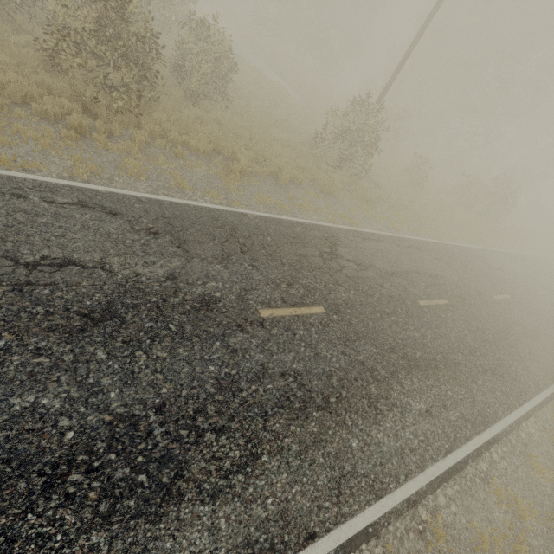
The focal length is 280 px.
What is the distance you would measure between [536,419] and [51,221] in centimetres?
1304

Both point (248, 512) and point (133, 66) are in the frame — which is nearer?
point (248, 512)

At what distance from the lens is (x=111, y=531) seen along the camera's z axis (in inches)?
116

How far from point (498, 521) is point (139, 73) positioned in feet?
47.5

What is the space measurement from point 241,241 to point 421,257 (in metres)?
8.32

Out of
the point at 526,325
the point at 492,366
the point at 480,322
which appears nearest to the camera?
the point at 492,366

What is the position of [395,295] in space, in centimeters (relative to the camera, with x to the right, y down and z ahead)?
(365, 57, 855)

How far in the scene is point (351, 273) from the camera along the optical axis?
8281mm

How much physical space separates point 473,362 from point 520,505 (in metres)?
3.37

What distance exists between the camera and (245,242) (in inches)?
280

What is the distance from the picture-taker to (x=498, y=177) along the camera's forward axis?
70.1ft

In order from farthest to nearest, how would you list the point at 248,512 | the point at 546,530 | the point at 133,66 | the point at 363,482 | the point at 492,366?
the point at 492,366, the point at 133,66, the point at 546,530, the point at 363,482, the point at 248,512

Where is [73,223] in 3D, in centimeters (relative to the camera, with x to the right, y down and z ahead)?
(-386, -101, 524)

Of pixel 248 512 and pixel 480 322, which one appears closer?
pixel 248 512

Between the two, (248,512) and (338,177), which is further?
(338,177)

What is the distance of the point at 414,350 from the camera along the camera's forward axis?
7.21m

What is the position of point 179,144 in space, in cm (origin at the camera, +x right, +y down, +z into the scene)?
(-334, -453, 951)

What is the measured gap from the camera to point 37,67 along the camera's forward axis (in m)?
8.42

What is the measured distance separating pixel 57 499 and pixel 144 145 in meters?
8.60

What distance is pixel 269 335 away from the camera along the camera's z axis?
5.48 m

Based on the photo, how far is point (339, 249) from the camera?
9.02 m

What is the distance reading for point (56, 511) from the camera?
9.44ft
